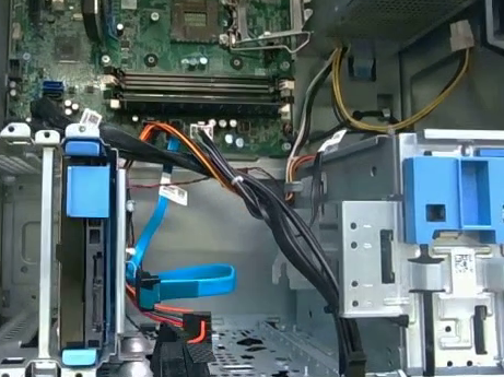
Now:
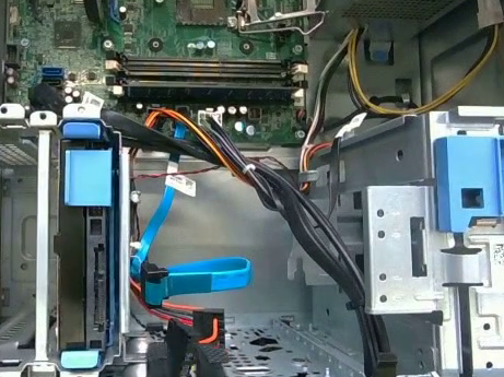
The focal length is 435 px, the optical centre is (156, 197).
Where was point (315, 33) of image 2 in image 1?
[302, 51]
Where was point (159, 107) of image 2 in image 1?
[153, 120]
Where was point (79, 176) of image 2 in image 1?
[80, 190]
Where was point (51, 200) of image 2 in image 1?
[54, 211]
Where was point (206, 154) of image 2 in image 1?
[197, 166]
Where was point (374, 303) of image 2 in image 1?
[347, 307]
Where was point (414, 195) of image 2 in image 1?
[385, 209]
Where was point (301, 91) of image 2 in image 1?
[287, 106]
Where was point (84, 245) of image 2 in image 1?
[84, 253]
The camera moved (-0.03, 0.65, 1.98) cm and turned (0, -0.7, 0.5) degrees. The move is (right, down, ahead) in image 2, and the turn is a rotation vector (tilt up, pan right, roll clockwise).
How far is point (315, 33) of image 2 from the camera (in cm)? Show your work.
Match in image 1: (302, 51)
Lens distortion: small
With the camera's turn undone = (302, 51) rotated by (0, 0.7, -0.5) degrees = (307, 49)
Shift in y = 49 - 33 = 16 px
Pixels from centre = 49 - 197 = -148 px
Depth = (focal length * move down - pixels from centre * move ahead) / shift = (435 * 0.65 - (-148) * 1.98) / 16 = (282.75 - (-293.04)) / 16 = 575.79 / 16 = 36.0 cm
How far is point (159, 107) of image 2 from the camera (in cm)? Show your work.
Match in image 1: (153, 120)
Lens distortion: small
With the camera's turn undone = (153, 120) rotated by (0, 0.7, -0.5) degrees = (158, 120)
Shift in y = 120 - 107 = 13 px
Pixels from centre = 120 - 197 = -77 px
Depth = (focal length * move down - pixels from centre * move ahead) / shift = (435 * 0.65 - (-77) * 1.98) / 13 = (282.75 - (-152.46)) / 13 = 435.21 / 13 = 33.5 cm
